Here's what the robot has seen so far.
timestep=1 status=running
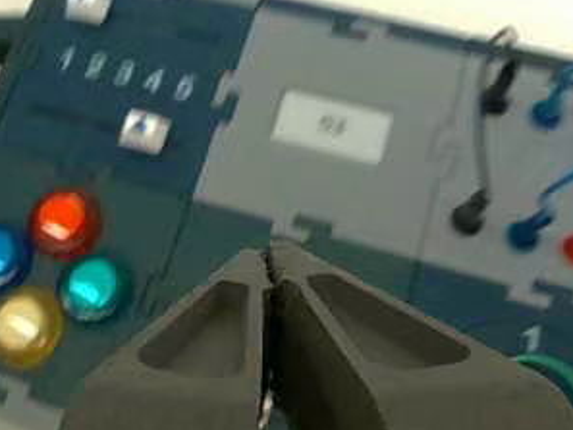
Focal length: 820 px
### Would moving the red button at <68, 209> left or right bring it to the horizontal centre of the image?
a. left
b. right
b

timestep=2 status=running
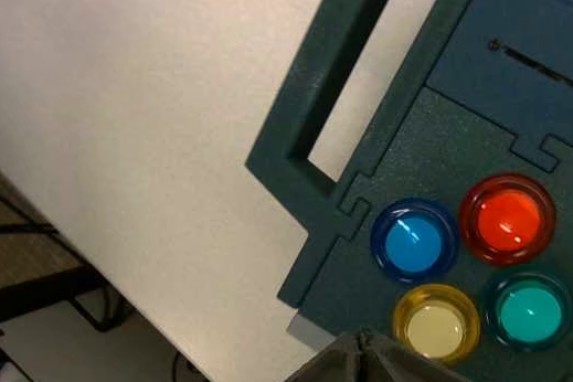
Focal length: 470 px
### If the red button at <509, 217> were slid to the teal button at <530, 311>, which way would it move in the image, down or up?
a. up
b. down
b

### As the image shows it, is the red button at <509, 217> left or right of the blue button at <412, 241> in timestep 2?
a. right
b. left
a

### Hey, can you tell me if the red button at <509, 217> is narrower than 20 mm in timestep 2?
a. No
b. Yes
a

